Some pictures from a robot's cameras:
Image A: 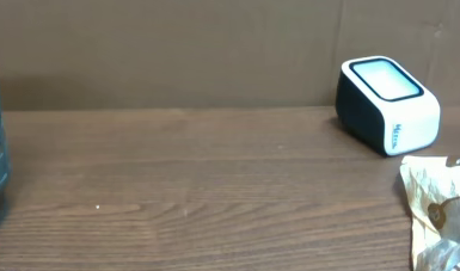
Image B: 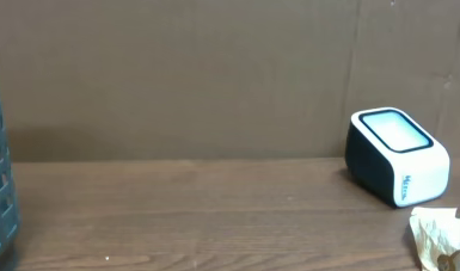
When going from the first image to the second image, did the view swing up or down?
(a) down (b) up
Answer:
b
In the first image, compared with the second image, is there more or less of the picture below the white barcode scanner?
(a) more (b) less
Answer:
a
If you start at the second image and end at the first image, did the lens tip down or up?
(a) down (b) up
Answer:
a
